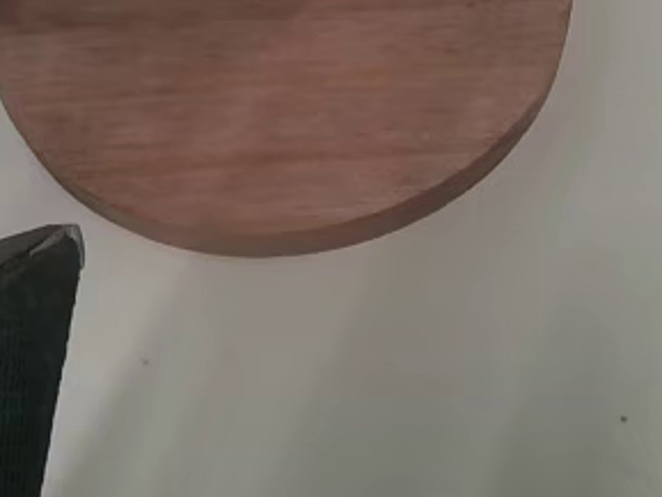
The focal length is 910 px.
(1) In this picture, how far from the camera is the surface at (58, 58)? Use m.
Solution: 0.213 metres
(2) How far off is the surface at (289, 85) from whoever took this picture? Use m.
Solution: 0.203 metres
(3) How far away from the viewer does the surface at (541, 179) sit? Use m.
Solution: 0.202 metres
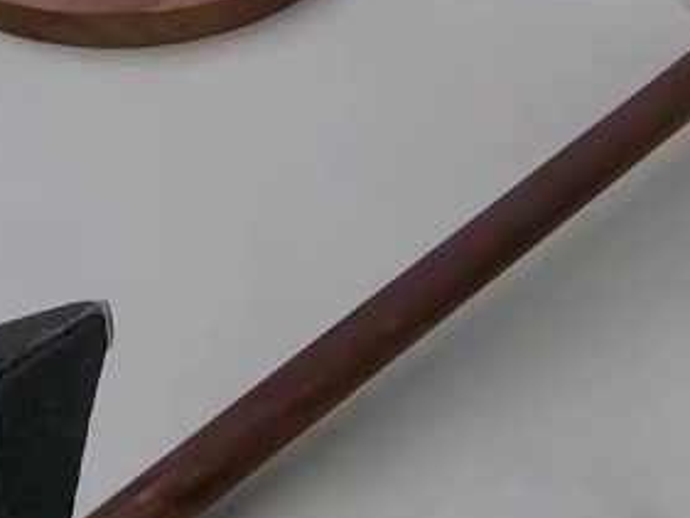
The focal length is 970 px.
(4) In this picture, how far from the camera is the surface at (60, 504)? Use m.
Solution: 0.089 metres
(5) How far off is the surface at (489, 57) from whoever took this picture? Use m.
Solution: 0.270 metres
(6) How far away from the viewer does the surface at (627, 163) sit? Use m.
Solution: 0.193 metres
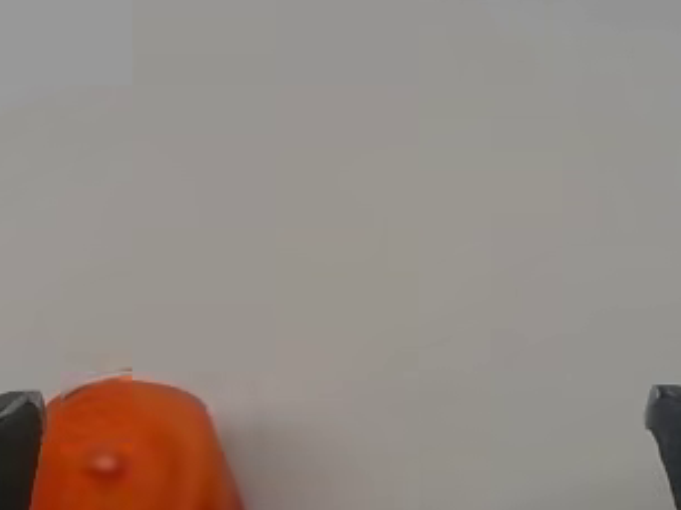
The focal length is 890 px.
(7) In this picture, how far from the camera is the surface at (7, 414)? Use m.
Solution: 0.087 metres
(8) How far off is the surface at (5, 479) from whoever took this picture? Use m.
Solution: 0.085 metres
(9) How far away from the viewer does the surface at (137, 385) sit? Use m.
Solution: 0.124 metres
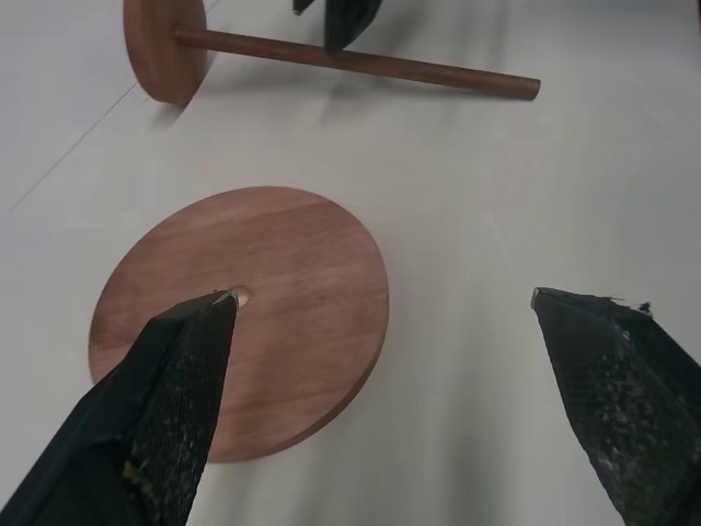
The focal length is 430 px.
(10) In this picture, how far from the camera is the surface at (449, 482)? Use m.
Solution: 0.163 metres
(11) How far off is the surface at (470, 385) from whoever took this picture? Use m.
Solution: 0.182 metres
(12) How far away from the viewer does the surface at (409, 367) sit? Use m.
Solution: 0.188 metres
